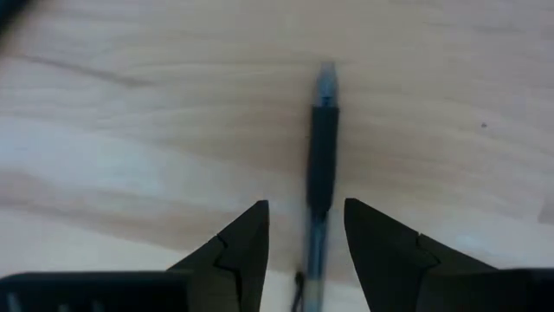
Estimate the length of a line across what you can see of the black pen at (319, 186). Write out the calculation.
Real size ≈ 1.1 cm
Edge pixels: (306, 186), (333, 188)
Size in the image = √((333 - 306)² + (188 - 186)²) = 27 px
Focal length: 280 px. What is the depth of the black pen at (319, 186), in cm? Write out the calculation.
Distance from the camera = focal length × real size / size in the image = 280 × 1.1 / 27 = 11.4 cm
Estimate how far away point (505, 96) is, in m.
0.107
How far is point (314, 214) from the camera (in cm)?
12.0
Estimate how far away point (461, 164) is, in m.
0.113
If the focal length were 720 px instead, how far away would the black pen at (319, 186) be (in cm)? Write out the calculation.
Distance from the camera = focal length × real size / size in the image = 720 × 1.1 / 27 = 29.3 cm
